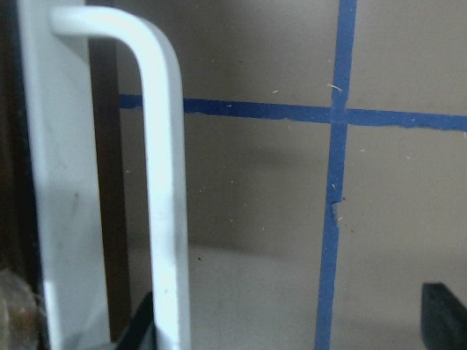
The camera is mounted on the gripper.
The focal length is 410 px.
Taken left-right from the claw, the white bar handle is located 7.4 cm to the left.
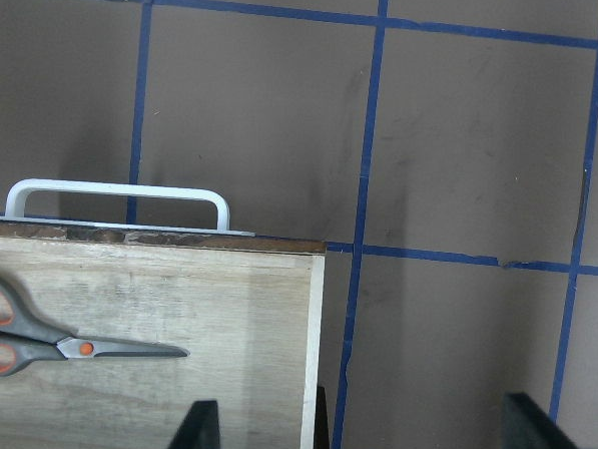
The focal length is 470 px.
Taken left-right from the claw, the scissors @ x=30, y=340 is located 24.8 cm to the left.
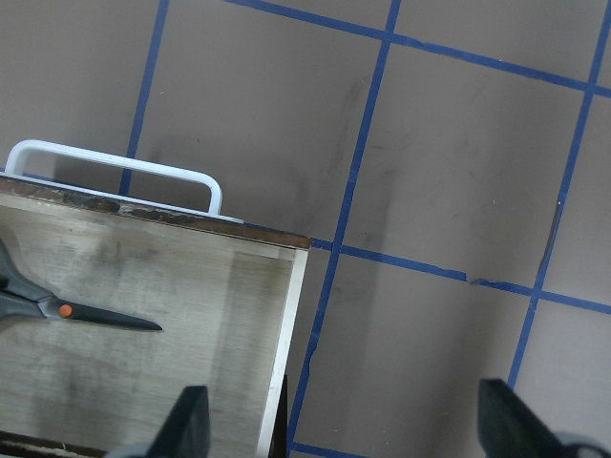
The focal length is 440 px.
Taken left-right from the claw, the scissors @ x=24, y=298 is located 24.8 cm to the left.
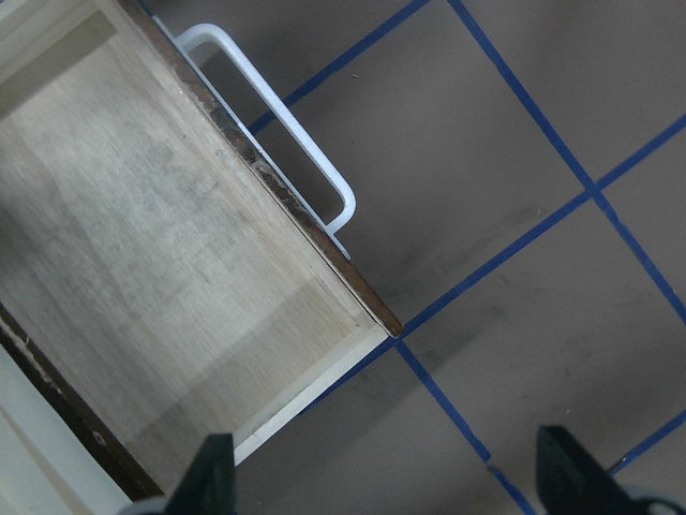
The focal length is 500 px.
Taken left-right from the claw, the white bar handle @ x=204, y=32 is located 10.7 cm to the left.
